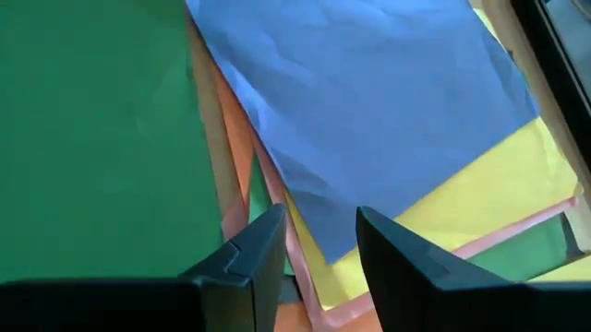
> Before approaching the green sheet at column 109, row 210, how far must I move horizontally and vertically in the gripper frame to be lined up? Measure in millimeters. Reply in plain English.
The gripper should go 120 millimetres left and 29 millimetres down.
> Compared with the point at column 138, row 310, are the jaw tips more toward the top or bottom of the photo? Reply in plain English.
The jaw tips are closer to the top edge than the point at column 138, row 310.
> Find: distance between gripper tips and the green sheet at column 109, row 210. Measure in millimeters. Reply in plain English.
Close to 136 millimetres.
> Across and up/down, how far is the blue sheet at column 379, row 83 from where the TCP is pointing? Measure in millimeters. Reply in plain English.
Approximately 62 millimetres right and 32 millimetres up.
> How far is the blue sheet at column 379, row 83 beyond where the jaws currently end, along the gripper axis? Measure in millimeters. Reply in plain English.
The blue sheet at column 379, row 83: 177 millimetres.
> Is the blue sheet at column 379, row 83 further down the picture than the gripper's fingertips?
No.
